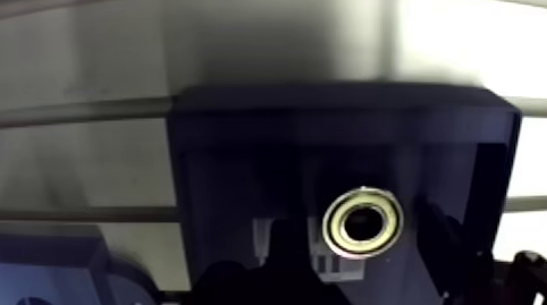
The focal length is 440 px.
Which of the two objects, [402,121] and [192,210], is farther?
[192,210]

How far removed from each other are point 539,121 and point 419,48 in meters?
0.07

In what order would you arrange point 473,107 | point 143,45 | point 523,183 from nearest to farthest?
point 473,107
point 143,45
point 523,183

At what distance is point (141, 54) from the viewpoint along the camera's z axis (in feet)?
0.53

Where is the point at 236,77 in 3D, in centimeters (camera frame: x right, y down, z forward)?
(-1.4, -2.9, 16.6)

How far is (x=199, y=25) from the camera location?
158 millimetres

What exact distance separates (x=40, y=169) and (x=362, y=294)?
165 mm

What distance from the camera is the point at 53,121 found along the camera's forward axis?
175 mm

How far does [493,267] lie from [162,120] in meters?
0.14

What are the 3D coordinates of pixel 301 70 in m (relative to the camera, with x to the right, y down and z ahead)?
(0.011, -0.031, 0.165)

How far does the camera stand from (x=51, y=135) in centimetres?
17.6

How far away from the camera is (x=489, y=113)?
14.0 centimetres

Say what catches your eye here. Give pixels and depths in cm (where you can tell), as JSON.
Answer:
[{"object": "dark blue tray", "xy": [343, 106], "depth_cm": 14.2}, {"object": "silver ring bearing", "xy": [363, 221]}]

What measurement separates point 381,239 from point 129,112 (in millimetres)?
118

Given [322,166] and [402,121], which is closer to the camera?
[402,121]

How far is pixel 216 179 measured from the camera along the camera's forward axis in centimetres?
17.6

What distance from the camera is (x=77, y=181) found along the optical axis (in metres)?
0.18

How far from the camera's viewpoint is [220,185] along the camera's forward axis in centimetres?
17.8
